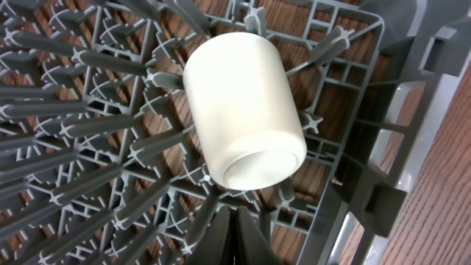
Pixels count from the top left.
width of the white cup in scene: 6.1 centimeters
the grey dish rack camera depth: 24.8 centimeters
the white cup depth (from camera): 12.5 centimeters
